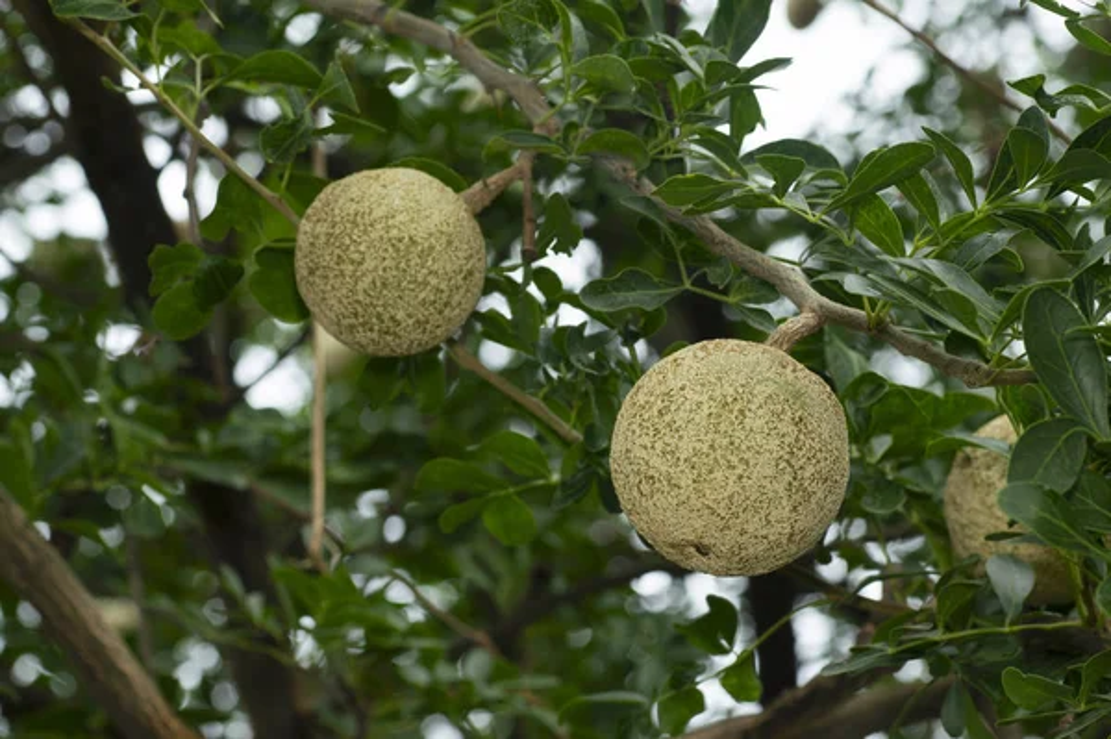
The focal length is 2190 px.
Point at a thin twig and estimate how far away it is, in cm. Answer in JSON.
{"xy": [317, 404], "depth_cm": 89.2}
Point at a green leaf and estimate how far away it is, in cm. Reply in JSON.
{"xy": [628, 291], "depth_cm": 64.6}
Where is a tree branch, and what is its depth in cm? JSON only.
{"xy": [515, 393], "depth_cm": 72.5}
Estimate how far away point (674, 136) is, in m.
0.667
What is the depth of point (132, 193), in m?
0.991
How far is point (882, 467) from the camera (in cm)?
72.2
